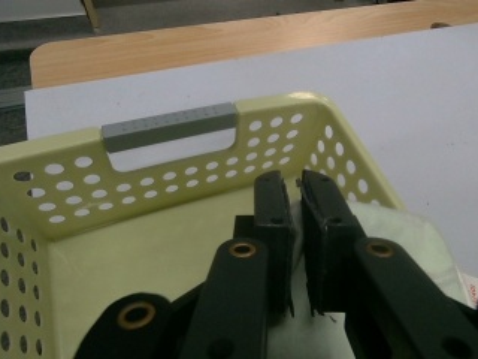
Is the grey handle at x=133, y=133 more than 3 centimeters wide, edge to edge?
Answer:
No.
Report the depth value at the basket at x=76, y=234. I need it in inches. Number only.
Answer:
8.8
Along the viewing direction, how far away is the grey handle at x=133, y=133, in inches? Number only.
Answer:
7.2
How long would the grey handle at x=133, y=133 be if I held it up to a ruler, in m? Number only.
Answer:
0.078
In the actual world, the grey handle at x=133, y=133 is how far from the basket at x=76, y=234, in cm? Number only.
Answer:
9.5
